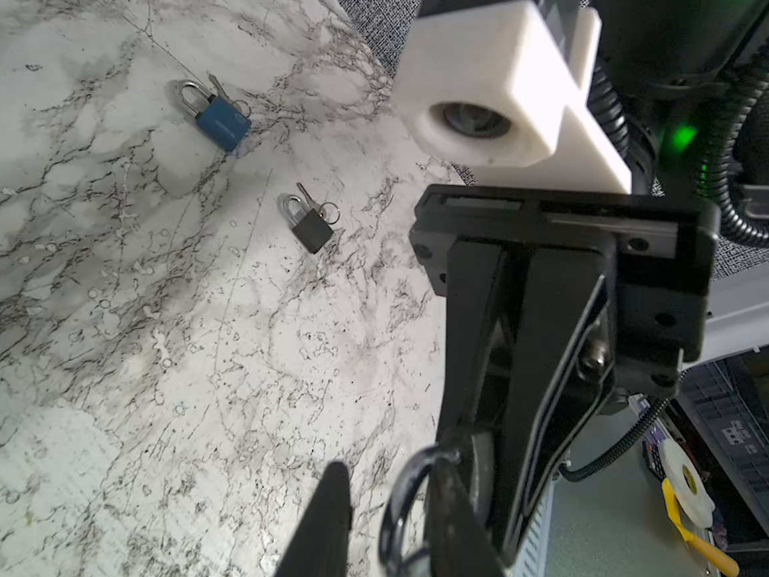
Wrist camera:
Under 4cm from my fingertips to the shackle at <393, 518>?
yes
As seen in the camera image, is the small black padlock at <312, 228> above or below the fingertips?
above
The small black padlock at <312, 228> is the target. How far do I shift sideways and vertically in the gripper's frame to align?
left: 6.1cm; down: 8.8cm
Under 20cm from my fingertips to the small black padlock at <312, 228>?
no
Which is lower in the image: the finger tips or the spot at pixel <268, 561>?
the spot at pixel <268, 561>
